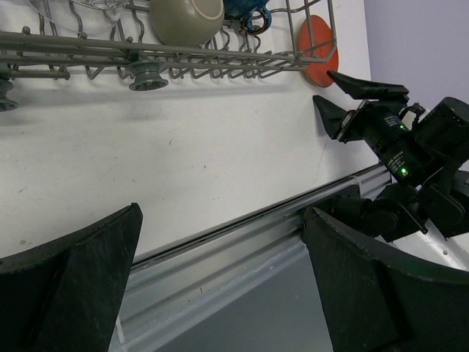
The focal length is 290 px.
Suppose you drive the end effector forward by 44 cm. Would you still come up short of the beige cup at (181,22)? Format: JSON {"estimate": false}
What's the along-axis gap between the gripper tips and the blue mug at (245,12), in centimetres? Format: JSON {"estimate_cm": 29.1}
left or right of the jaws: the beige cup at (181,22)
Format: JSON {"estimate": "left"}
Before grasping the blue mug at (245,12), does the gripper need to go left? Format: JSON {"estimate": false}
